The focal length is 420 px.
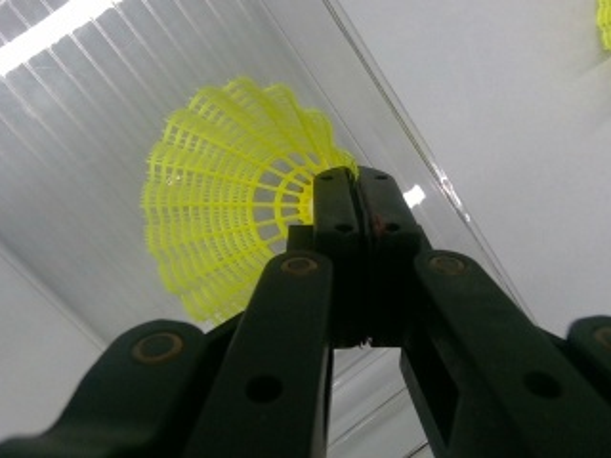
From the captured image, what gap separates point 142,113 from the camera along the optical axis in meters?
0.18

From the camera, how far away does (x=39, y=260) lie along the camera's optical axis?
0.18 meters

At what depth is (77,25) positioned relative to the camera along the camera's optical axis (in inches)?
6.60

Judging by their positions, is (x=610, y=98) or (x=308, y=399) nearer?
(x=308, y=399)

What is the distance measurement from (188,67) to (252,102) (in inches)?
1.96

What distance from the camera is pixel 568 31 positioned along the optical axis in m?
0.20

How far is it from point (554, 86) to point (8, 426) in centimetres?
30.9

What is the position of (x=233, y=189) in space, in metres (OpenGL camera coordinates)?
(-0.025, 0.014, -0.149)

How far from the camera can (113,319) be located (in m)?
0.20

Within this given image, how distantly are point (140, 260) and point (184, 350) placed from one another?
141mm

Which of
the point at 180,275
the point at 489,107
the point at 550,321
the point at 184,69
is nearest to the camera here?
the point at 180,275

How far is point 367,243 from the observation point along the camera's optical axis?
0.292 feet

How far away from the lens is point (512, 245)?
0.22m

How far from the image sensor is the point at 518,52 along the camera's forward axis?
19.4cm

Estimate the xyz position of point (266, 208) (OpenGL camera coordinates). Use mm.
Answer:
(-14, 7, -153)

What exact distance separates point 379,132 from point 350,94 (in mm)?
22

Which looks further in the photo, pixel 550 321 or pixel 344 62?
pixel 550 321

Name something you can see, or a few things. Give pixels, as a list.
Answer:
- yellow mesh skirt [218,224]
